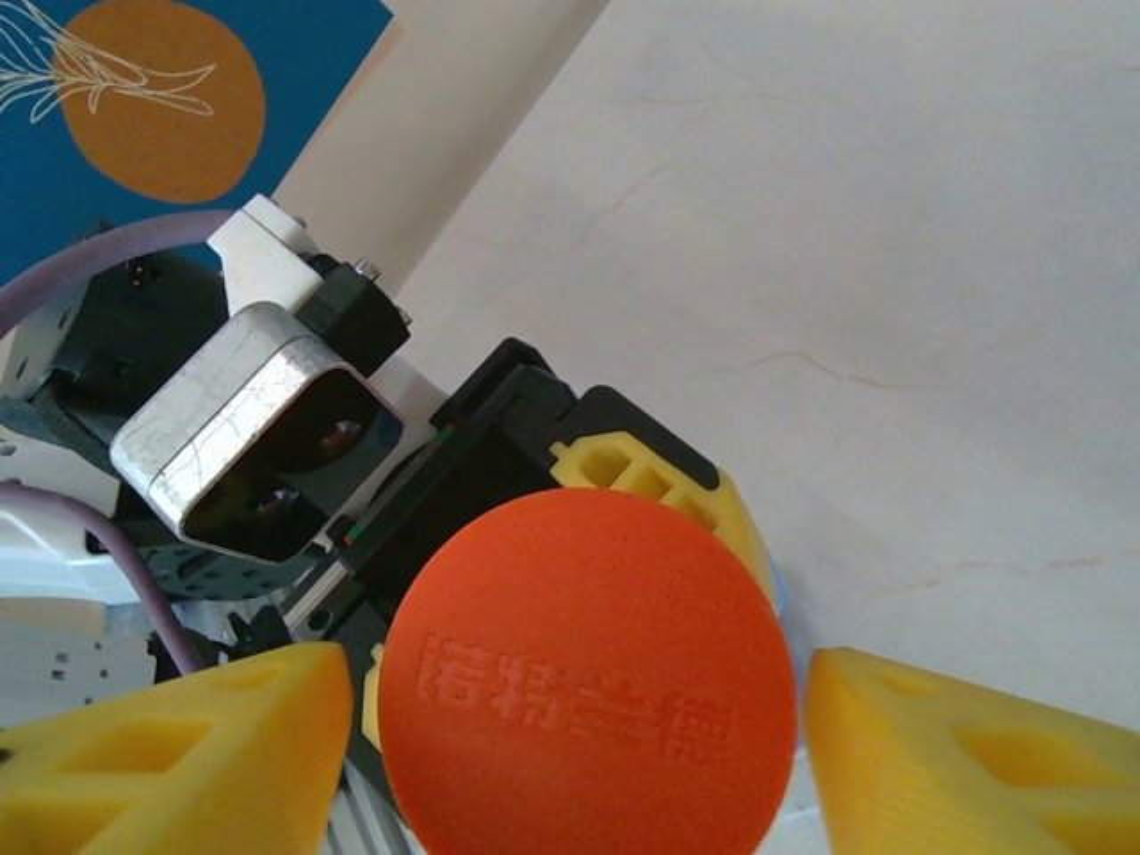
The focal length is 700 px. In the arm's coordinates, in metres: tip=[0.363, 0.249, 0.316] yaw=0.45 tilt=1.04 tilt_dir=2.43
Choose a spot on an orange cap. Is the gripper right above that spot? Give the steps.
Orange cap: pixel (588, 684)
Spot straight below the gripper: (576, 677)
Offset right in the picture ≈ 0.009 m
Offset up in the picture ≈ -0.002 m
Picture right, in the arm's axes = (cos(yaw), sin(yaw)) = (cos(0.45), sin(0.45)) = (0.900, 0.435)
Picture up, in the arm's axes = (-sin(yaw), cos(yaw)) = (-0.435, 0.900)
Move = offset right · picture right + offset up · picture up = 0.009 · (0.900, 0.435) + (-0.002) · (-0.435, 0.900) = (0.009, 0.002) m
Target = tip + move = (0.363, 0.249) + (0.009, 0.002) = (0.372, 0.251) m
Length of the move = √(0.009² + 0.002²) = 0.009 m
Lined up (within 0.02 m)? 0.009 < 0.02, so yes
